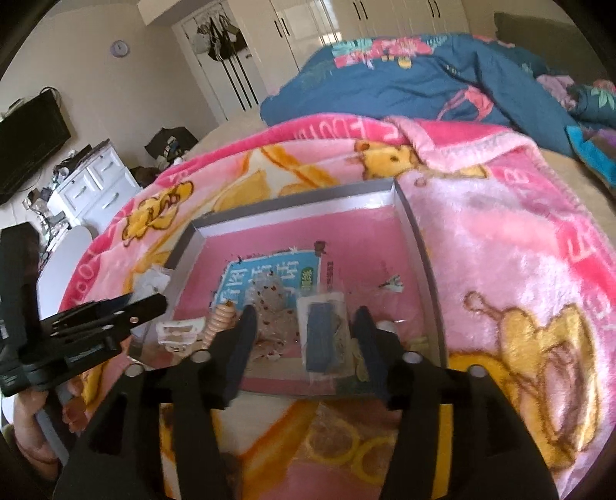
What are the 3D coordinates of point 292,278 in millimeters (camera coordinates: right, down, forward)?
(-14, 27, 245)

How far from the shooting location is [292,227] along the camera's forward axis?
307 millimetres

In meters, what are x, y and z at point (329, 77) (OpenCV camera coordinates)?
(0.051, -0.378, 0.405)

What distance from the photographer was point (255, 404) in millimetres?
168

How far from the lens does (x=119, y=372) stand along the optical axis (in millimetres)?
218

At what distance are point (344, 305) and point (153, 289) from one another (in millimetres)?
169

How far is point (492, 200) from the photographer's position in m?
0.213

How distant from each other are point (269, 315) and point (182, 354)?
0.108 m

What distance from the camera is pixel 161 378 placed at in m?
0.063

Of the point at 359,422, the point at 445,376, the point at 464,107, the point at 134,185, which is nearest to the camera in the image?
the point at 445,376

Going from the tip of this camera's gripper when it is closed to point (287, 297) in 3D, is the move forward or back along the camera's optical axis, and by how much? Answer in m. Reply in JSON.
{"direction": "forward", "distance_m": 0.083}

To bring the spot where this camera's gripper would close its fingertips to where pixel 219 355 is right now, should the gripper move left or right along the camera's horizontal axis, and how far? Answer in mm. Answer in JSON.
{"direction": "left", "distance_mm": 33}

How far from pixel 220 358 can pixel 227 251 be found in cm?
25.6

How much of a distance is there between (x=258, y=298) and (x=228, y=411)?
0.111m

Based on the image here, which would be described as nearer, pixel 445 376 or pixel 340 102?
pixel 445 376

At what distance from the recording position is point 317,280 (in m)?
0.236

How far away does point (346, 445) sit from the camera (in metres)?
0.119

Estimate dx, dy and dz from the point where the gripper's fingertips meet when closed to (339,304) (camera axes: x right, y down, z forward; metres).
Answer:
(0.025, 0.005, 0.056)

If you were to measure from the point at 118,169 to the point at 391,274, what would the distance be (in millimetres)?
1697

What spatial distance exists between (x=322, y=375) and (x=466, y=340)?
4.75 inches

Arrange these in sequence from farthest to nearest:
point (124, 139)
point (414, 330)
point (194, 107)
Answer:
point (194, 107)
point (124, 139)
point (414, 330)

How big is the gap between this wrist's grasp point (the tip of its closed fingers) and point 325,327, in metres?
0.055

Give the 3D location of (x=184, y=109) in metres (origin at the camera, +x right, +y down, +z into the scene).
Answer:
(-1.464, -1.728, 2.173)

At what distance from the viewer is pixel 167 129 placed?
5.724 feet

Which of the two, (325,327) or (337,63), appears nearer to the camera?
(325,327)

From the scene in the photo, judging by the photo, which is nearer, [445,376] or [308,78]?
[445,376]

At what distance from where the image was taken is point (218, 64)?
2214 millimetres
